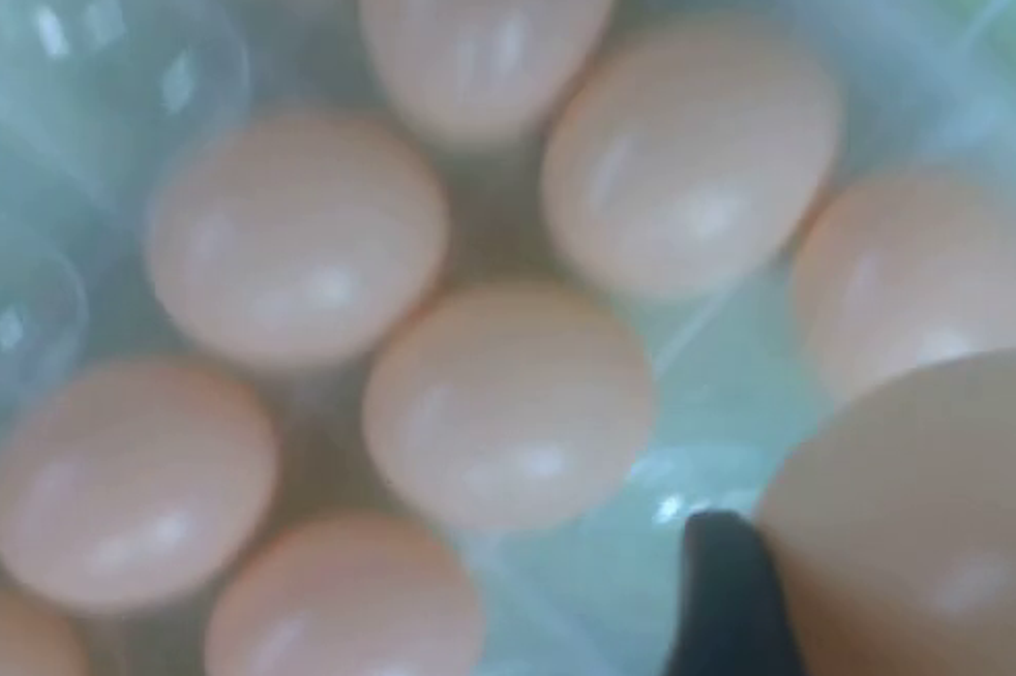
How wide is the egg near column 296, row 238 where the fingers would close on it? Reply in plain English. Best guess: 5.2 centimeters.
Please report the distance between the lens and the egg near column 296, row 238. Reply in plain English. Its depth is about 21.7 centimeters.
